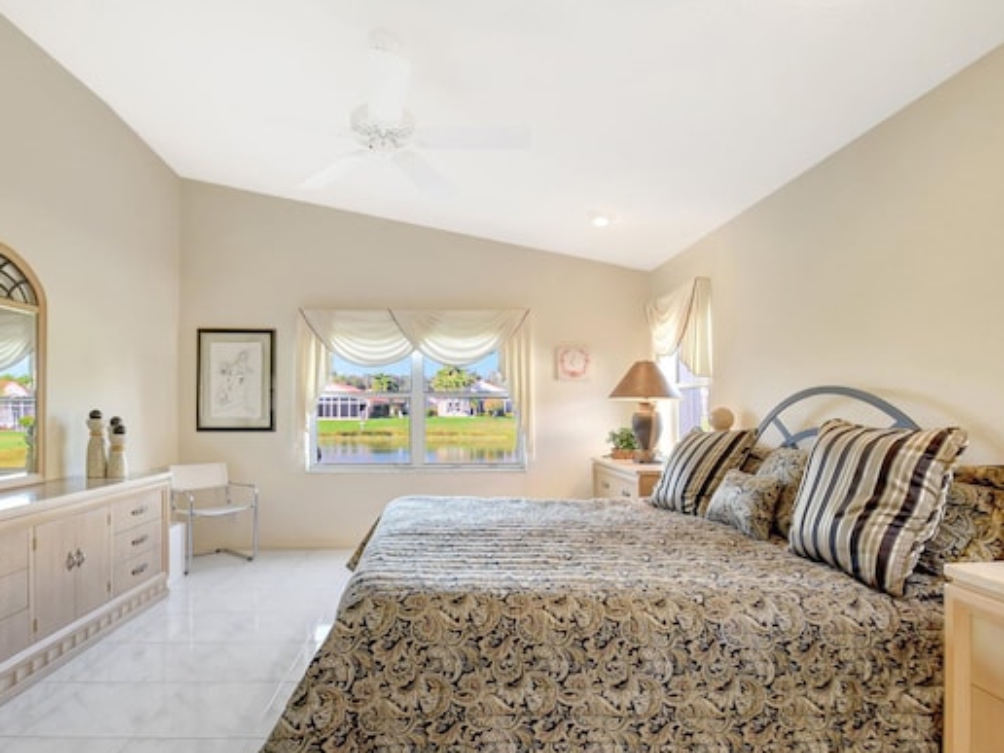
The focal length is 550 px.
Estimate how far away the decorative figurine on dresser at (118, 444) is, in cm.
337.7
